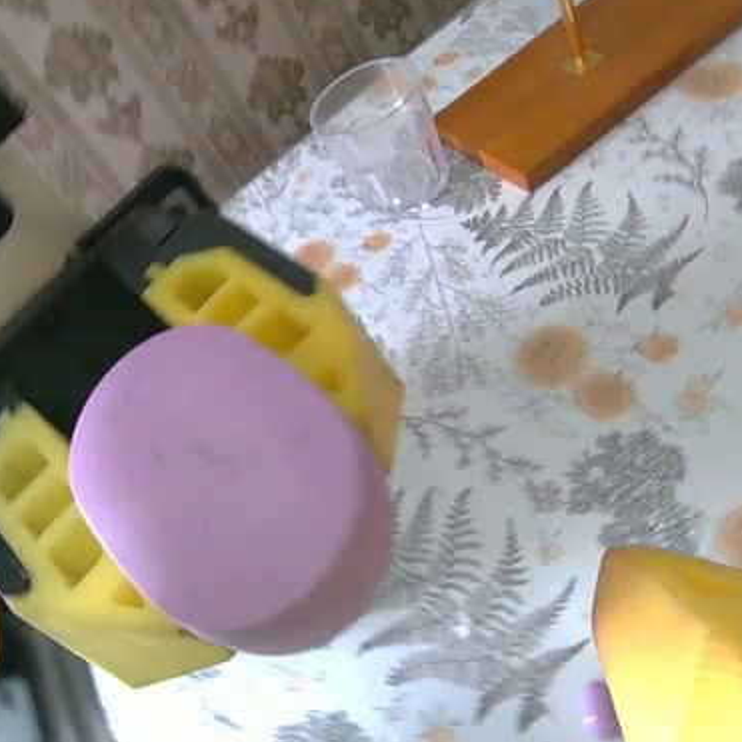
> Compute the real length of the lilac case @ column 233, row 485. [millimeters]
57 mm
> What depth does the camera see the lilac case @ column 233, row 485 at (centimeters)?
12 cm
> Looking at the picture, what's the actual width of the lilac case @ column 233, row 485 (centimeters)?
4 cm
